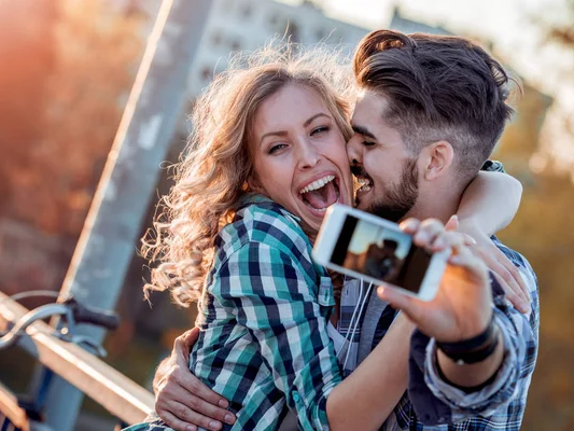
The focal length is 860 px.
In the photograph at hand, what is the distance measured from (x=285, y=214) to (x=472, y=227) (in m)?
0.68

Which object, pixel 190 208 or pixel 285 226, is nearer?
pixel 285 226

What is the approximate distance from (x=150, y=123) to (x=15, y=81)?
2944 cm

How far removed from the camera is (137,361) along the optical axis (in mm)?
34722

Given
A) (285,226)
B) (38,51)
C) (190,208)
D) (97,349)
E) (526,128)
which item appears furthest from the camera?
(38,51)

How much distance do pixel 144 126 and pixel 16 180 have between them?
1173 inches

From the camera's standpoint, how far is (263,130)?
3.37 metres

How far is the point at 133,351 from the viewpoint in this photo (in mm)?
35380

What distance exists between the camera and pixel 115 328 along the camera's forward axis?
440cm

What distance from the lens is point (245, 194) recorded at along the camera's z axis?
3.43 meters

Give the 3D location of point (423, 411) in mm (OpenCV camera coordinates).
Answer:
(330, 471, 2078)

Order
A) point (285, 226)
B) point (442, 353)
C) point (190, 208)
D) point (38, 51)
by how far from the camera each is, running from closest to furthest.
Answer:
point (442, 353), point (285, 226), point (190, 208), point (38, 51)

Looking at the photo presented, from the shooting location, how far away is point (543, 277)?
1080 inches

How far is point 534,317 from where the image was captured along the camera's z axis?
8.49 ft

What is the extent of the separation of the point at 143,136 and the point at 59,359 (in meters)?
1.31

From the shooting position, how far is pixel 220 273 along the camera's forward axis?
9.22ft

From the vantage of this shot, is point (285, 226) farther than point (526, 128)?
No

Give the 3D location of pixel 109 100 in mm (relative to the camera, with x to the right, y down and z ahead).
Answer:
(-6974, -4501, 33915)

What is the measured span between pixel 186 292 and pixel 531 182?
86.0 ft

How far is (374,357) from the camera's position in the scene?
2.30 m

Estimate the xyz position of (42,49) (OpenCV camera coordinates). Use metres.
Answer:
(-9.35, -6.36, 33.05)

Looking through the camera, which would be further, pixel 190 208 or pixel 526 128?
pixel 526 128

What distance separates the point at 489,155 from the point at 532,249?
80.2 feet
